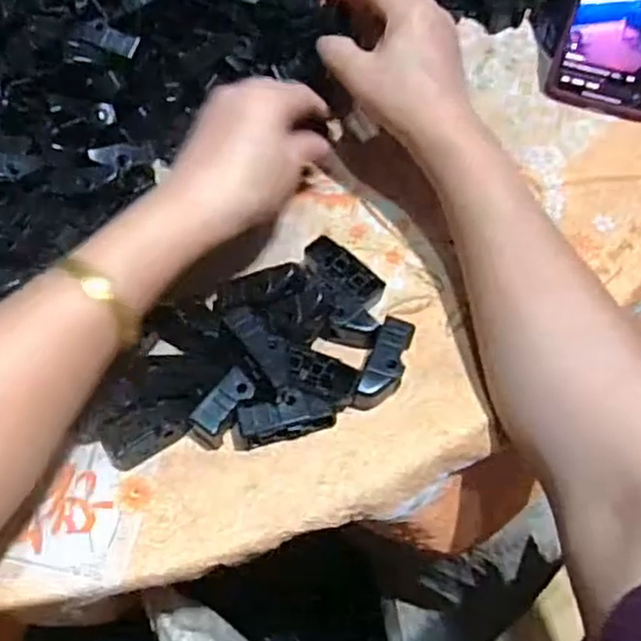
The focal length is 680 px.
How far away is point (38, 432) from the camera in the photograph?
0.960 ft

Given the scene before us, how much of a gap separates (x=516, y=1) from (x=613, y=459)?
355mm

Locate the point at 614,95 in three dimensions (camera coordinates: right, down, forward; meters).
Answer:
(0.195, -0.150, 0.454)

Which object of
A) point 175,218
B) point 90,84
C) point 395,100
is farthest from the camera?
point 90,84

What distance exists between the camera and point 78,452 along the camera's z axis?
35.2 cm

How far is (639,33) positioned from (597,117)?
0.06m

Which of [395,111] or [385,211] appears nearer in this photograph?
[395,111]

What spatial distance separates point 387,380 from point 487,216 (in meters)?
0.10

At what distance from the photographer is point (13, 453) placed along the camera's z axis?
284 mm

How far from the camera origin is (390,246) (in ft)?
1.37

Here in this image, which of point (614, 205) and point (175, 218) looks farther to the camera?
point (614, 205)

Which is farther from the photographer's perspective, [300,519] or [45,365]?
[300,519]

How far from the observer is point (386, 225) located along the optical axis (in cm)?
42.5

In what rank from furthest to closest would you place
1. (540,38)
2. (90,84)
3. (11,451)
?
(540,38) → (90,84) → (11,451)

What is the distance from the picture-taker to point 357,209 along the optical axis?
43.0 cm

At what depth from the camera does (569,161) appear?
44.5cm

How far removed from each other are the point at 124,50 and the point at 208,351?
0.20m

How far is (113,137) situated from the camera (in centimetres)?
42.0

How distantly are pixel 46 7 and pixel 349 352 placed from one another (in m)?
0.30

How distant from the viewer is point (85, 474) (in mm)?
349

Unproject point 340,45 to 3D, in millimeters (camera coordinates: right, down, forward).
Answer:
(11, -160, 385)

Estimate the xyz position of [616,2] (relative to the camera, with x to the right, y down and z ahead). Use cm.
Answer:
(18.8, -20.3, 43.2)

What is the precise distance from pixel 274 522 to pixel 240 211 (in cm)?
15.5
